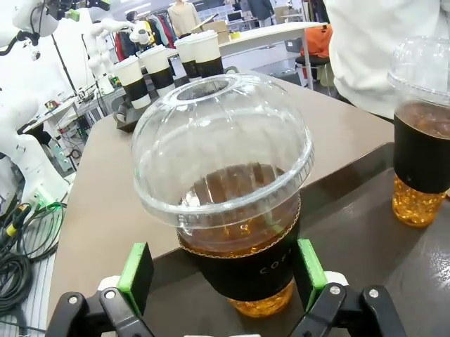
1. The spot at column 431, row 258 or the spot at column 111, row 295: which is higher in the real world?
The spot at column 111, row 295
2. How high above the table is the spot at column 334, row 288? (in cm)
11.6cm
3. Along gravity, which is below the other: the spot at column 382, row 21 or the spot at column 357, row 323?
The spot at column 357, row 323
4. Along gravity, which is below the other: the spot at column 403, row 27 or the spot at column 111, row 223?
The spot at column 111, row 223
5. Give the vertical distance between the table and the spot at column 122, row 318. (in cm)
13.7cm
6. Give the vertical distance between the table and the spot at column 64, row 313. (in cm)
14.4cm
